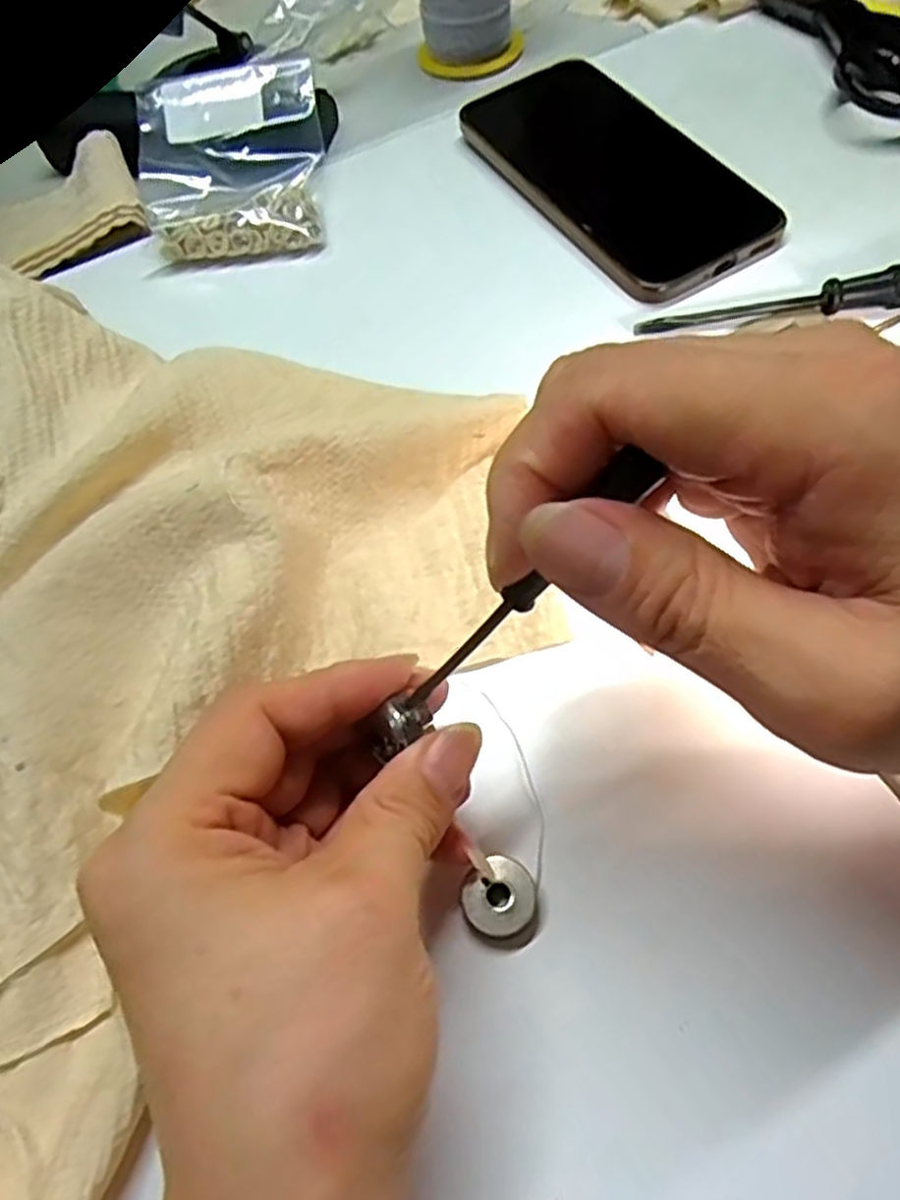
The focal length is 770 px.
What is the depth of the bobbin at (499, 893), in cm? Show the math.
Edge pixels: (499, 854), (499, 942)
True size across the line of sight ≈ 2.4 cm
Size in pixels = 942 − 854 = 88 px
Distance = focal length × true size / size in pixels = 770 × 2.4 / 88 = 21.0 cm
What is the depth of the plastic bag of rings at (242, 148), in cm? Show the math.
Edge pixels: (231, 67), (231, 262)
True size across the line of sight ≈ 9.5 cm
Size in pixels = 262 − 67 = 195 px
Distance = focal length × true size / size in pixels = 770 × 9.5 / 195 = 37.5 cm
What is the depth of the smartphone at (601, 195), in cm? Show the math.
Edge pixels: (495, 89), (734, 270)
True size across the line of sight ≈ 13.9 cm
Size in pixels = √((734 − 495)² + (270 − 89)²) = 300 px
Distance = focal length × true size / size in pixels = 770 × 13.9 / 300 = 35.7 cm
